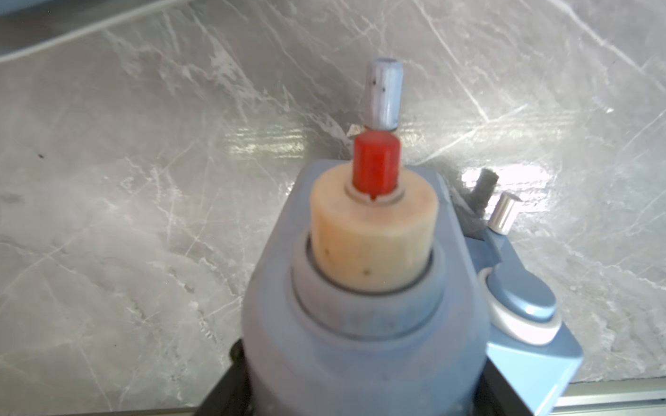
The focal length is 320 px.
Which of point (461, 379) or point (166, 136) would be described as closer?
point (461, 379)

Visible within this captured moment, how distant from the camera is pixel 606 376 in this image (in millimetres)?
239

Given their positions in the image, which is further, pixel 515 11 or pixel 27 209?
pixel 27 209

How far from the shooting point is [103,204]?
19.1cm

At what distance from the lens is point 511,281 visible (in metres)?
0.131

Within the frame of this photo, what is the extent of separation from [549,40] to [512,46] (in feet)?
0.060

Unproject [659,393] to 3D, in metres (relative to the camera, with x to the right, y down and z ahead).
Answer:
(0.264, 0.140, 0.247)

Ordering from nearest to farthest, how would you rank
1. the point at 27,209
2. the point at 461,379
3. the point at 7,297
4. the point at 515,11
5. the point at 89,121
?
1. the point at 461,379
2. the point at 515,11
3. the point at 89,121
4. the point at 27,209
5. the point at 7,297

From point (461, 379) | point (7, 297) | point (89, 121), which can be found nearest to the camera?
point (461, 379)

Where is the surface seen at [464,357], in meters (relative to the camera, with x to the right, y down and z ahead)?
(0.027, 0.028, 0.066)

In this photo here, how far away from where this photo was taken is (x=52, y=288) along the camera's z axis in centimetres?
22.0

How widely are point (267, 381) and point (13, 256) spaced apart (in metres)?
0.227

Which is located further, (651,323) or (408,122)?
(651,323)

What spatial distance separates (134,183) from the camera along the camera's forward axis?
0.603ft

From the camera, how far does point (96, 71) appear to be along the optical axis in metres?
0.158

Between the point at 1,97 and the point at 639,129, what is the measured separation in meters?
0.327

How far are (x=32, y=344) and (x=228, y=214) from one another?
17.0 centimetres

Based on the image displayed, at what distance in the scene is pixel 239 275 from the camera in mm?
209

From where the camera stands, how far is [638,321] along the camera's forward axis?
0.214 m

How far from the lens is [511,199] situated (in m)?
0.156

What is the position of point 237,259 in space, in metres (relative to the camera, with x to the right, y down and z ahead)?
(-0.057, 0.028, 0.204)

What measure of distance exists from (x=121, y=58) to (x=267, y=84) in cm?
6.8

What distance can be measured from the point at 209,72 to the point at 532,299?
0.563ft
